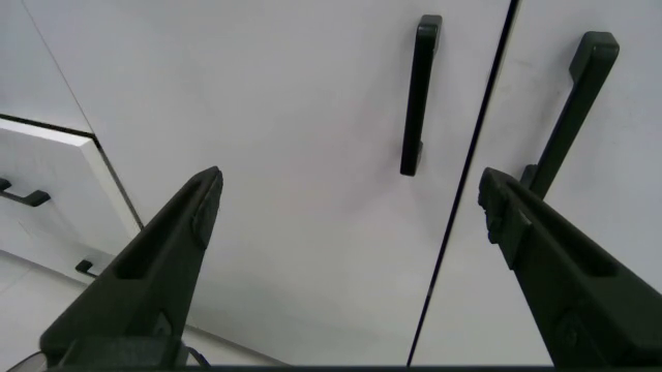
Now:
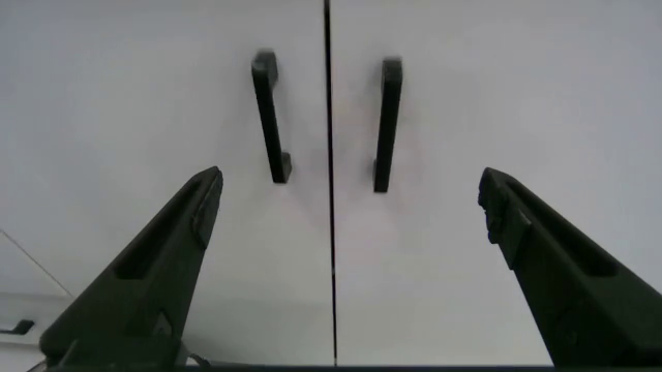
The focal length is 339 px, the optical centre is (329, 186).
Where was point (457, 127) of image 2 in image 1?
out of view
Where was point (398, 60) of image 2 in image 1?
[610, 35]
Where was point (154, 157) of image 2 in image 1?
[272, 128]
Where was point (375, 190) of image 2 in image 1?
hidden
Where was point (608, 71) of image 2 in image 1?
out of view
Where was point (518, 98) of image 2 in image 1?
out of view
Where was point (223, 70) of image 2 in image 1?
[375, 34]
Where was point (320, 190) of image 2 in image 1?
[445, 190]
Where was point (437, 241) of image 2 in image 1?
hidden
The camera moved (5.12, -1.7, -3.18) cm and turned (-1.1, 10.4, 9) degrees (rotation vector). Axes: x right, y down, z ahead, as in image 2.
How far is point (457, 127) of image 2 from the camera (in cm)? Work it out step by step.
Match in image 1: out of view, so can't triangulate
Depth by eye ≈ 25.9 cm
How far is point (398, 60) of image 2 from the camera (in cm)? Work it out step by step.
Match in image 1: (610, 35)
Lens distortion: small
With the camera's turn undone = (610, 35) rotated by (1.1, -10.4, -9) degrees = (498, 11)
Disparity in x = 498 − 398 = 100 px
Pixels from centre = 498 − 329 = 169 px
Depth = (focal length × move right − pixels from centre × move ahead) / disparity = (339 × 5.12 − 169 × (-3.18)) / 100 = (1735.68 − (-537.42)) / 100 = 2273.1 / 100 = 22.7 cm
